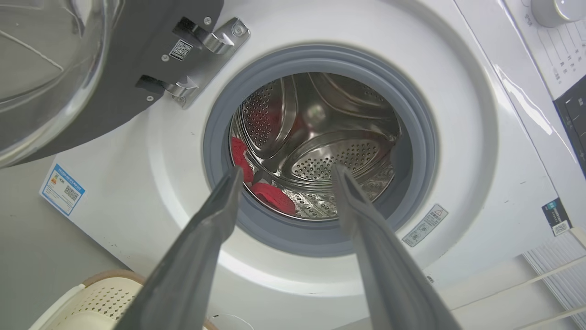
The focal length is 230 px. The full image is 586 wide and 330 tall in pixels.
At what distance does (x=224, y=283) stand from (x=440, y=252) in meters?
0.386

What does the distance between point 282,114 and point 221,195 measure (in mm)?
621

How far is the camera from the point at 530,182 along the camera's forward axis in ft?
0.920

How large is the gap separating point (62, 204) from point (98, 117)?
322mm

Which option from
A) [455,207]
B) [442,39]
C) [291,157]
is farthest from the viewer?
[291,157]

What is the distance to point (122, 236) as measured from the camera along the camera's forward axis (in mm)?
430

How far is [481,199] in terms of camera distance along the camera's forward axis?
302 millimetres

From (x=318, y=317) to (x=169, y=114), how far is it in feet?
1.512

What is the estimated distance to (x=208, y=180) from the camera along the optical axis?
37.2 centimetres

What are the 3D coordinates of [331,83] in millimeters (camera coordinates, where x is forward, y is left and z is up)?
(618, -109, 205)

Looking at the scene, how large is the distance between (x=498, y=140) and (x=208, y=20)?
0.355 m

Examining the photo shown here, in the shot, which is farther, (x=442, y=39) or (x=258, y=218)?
(x=258, y=218)

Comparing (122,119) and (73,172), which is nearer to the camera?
(122,119)

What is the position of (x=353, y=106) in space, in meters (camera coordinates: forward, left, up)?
(0.642, -0.175, 0.148)

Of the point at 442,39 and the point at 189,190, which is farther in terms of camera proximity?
the point at 189,190

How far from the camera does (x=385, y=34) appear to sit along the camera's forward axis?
0.256m

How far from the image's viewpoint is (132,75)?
22.5 centimetres

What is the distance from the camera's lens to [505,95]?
24.6cm

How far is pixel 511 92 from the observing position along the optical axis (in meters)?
0.244

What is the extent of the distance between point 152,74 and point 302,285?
41.5cm

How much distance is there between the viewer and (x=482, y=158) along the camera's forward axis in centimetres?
28.7

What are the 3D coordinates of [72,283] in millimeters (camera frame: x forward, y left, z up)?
(405, 414, -237)

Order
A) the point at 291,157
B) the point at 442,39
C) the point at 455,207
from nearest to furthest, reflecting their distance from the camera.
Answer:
the point at 442,39, the point at 455,207, the point at 291,157
